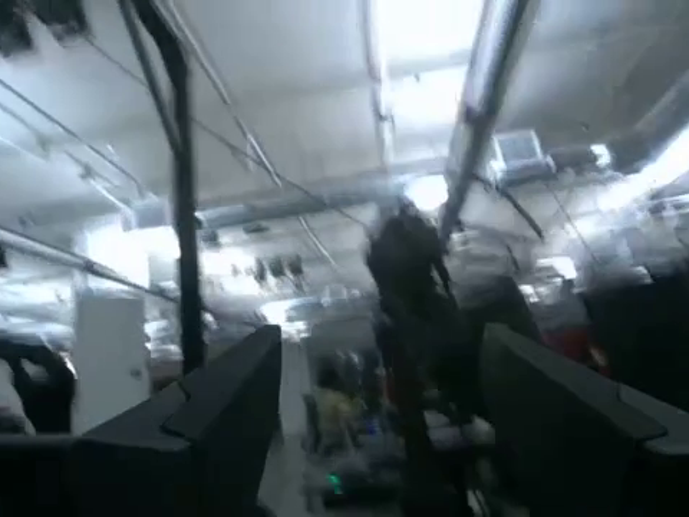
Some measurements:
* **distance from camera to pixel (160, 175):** 3.13 m
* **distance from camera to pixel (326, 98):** 2.73 m
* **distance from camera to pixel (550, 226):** 3.72 m
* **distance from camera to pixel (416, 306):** 0.43 m
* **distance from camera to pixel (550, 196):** 3.53 m
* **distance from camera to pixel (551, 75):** 2.73 m
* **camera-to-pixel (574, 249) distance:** 3.83 m
